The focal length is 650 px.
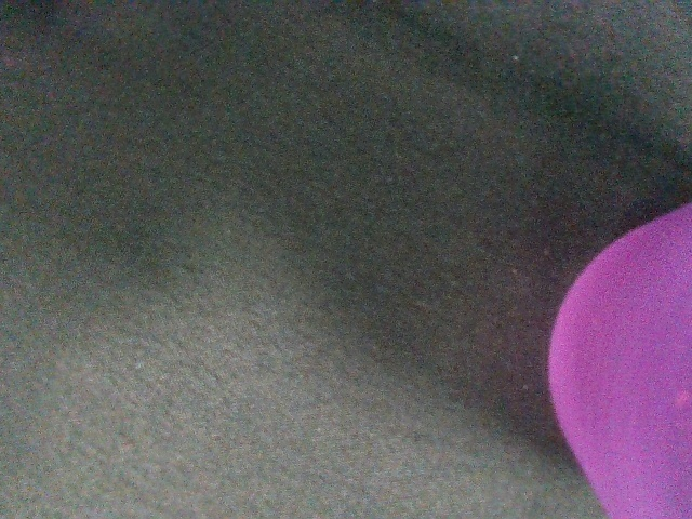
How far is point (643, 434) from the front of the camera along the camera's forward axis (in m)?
0.08

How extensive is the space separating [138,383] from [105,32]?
70 mm

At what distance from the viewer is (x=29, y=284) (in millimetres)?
132

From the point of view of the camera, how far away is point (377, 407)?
0.427 feet

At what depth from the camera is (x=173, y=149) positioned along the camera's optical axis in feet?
0.43

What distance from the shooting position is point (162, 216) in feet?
0.43

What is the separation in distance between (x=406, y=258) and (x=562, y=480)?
0.05 meters

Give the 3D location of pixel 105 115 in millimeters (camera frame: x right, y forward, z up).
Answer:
(-48, 132, 29)

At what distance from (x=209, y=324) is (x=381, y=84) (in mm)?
59

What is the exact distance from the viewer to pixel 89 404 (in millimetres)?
132

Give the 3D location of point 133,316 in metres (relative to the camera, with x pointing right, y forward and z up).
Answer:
(-0.043, 0.131, -0.011)

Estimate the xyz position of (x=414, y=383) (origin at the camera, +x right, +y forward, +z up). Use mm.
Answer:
(13, 130, -24)

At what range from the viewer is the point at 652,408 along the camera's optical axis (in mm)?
81

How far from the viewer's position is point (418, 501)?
13.0 cm

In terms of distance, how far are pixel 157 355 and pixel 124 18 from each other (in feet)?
0.22

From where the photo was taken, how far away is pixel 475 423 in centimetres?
13.0

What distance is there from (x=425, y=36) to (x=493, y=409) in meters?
0.07

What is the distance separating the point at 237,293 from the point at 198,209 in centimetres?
1.9
